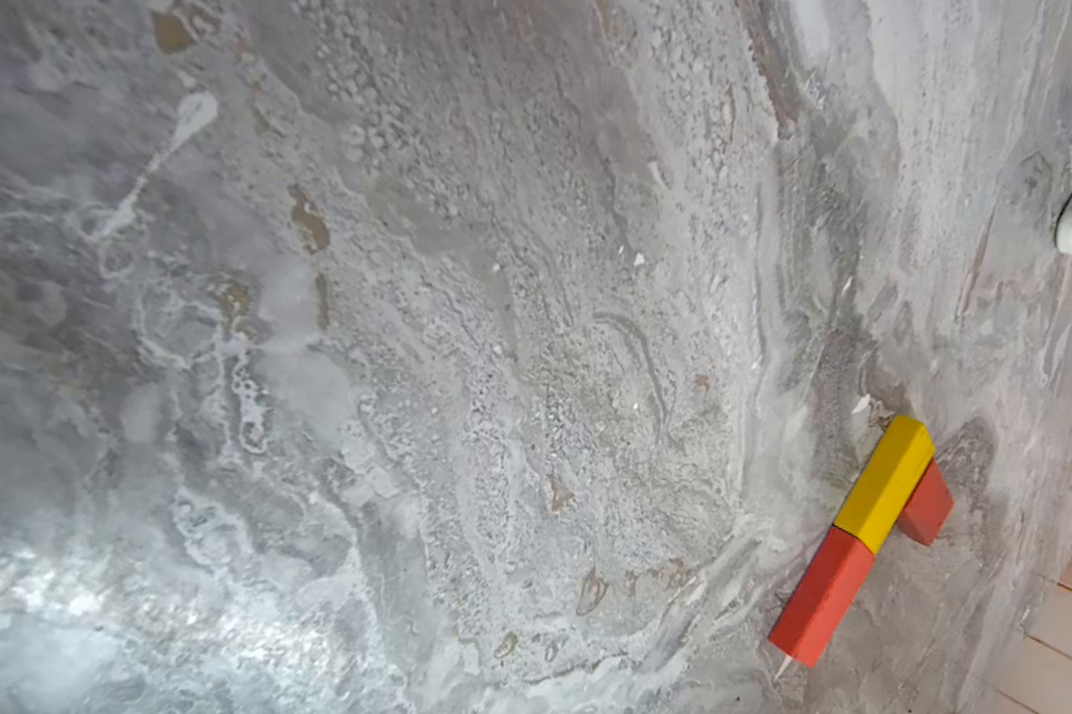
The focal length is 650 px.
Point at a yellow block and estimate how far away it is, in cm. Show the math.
Location: (901, 456)
Opposite edges: (855, 537), (921, 424)
Size in the image = √((921 − 855)² + (537 − 424)²) = 131 px
Actual size ≈ 5.9 cm
Distance = focal length × actual size ÷ size in the image = 650 × 5.9 ÷ 131 = 29.3 cm
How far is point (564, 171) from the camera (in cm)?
15.5
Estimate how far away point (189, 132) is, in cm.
10.8
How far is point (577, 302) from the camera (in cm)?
17.1
